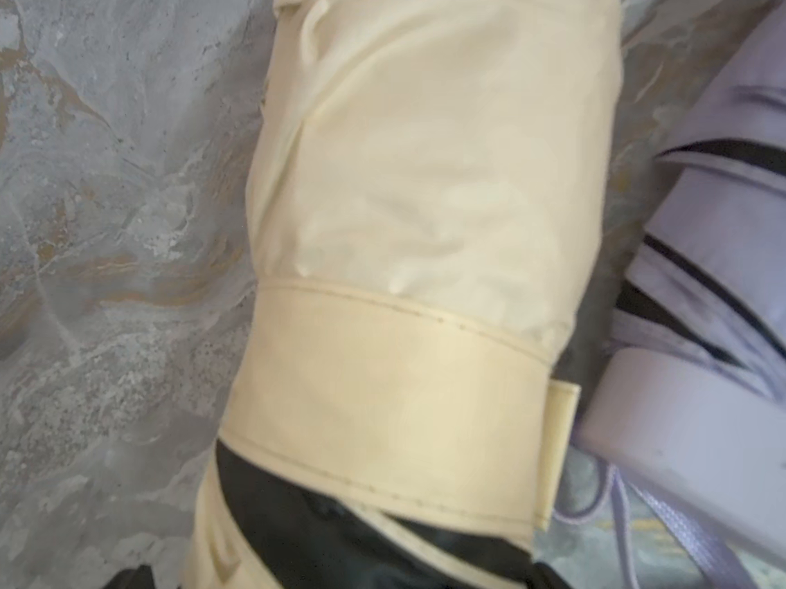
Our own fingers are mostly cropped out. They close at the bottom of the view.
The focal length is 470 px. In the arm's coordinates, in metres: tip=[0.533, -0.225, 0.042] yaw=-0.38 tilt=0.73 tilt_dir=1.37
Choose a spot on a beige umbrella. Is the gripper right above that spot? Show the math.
Beige umbrella: at (429, 183)
Spot straight below the gripper: (332, 582)
Offset right in the image ≈ 0.021 m
Offset up in the image ≈ 0.064 m
Image right, in the arm's axes = (cos(yaw), sin(yaw)) = (cos(-0.38), sin(-0.38)) = (0.929, -0.371)
Image up, in the arm's axes = (-sin(yaw), cos(yaw)) = (0.371, 0.929)
Move = offset right * image right + offset up * image up = 0.021 * (0.929, -0.371) + 0.064 * (0.371, 0.929) = (0.043, 0.052) m
Target = tip + move = (0.533, -0.225) + (0.043, 0.052) = (0.576, -0.173) m
Length of the move = sqrt(0.043^2 + 0.052^2) = 0.067 m
Lined up (within 0.02 m)? 0.067 >= 0.02, so no
